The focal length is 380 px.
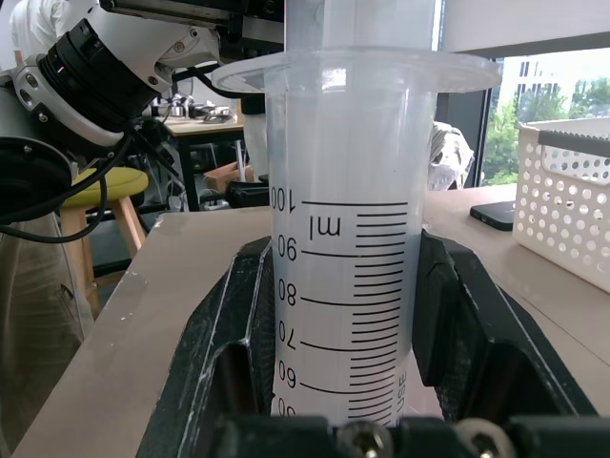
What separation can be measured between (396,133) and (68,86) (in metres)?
0.220

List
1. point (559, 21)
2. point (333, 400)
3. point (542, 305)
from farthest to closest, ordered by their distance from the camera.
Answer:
point (559, 21)
point (542, 305)
point (333, 400)

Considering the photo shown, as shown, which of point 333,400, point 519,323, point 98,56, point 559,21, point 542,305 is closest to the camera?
point 519,323

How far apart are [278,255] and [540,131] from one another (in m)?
0.358

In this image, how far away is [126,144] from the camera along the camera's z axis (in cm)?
25.1

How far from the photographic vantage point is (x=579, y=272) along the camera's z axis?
333 millimetres

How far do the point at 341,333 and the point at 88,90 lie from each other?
0.716 feet

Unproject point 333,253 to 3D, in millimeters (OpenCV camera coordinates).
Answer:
(6, 5, 76)

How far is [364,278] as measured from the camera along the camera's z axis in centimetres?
7.6

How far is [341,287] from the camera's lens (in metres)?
0.077

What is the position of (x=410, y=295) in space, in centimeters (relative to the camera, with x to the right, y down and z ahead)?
(2.4, 1.5, 8.3)

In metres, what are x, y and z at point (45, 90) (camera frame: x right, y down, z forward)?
(-0.147, -0.080, 0.213)

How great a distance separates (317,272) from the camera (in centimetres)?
7.8

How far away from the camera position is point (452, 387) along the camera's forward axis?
71 mm

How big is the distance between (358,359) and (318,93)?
0.056m

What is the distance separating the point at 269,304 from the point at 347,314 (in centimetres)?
1.7

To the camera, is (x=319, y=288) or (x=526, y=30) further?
(x=526, y=30)

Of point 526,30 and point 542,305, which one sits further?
point 526,30

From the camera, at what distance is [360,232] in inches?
2.91

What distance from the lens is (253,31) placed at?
0.393ft

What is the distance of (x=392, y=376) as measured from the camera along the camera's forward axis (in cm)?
8.8

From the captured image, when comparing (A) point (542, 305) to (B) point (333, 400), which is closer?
(B) point (333, 400)

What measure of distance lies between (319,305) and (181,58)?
0.192 meters
